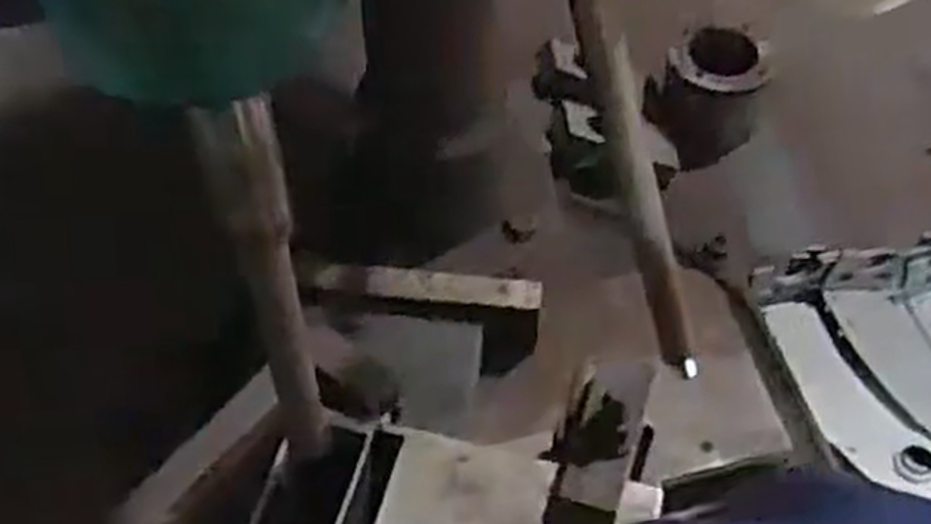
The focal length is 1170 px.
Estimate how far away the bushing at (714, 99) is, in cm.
84.1
